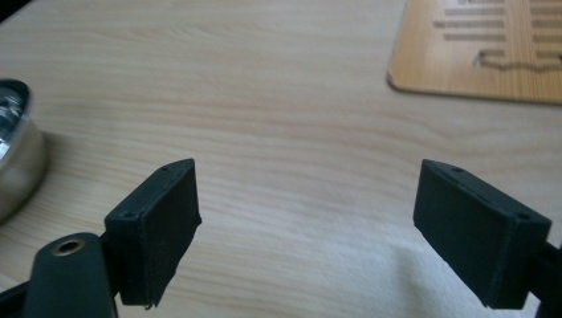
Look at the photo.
**Quick one: depth of the bowl at [16, 153]? Tell me briefly.**
The bowl at [16, 153] is at a depth of 0.173 m.

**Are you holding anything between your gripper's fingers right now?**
No, there is nothing between my gripper's fingers.

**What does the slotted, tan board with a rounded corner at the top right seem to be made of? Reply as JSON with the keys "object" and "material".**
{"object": "slotted tan board", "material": "wood or bamboo"}

**The point at [48, 49] further away than the point at [411, 224]? (Y/N)**
Y

**Quick one: depth of the spot at [489, 51]? Use a full sentence.**
The distance between the camera and the spot at [489, 51] comes out to 0.178 m.

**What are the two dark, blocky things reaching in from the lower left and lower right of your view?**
Your gripper's fingers

**How far would I have to move to get from the spot at [489, 51] to the point at [280, 302] in a straight line? Answer in a sentence.**
In the real scene, the spot at [489, 51] and the point at [280, 302] are separated by 0.192 m, point to point.

